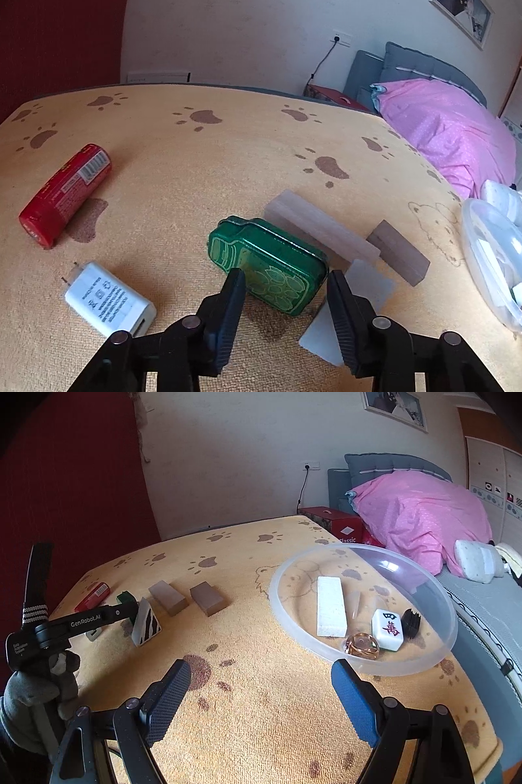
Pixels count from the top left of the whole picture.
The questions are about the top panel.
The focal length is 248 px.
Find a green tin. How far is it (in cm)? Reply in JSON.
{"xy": [268, 264], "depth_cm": 11.7}
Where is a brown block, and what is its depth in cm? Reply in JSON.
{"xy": [398, 258], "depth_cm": 18.3}
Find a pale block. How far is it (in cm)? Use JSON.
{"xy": [320, 229], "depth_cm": 17.8}
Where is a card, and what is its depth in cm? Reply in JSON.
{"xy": [321, 336], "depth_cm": 12.4}
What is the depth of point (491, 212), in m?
0.293
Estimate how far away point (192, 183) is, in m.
0.197
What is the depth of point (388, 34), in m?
1.420
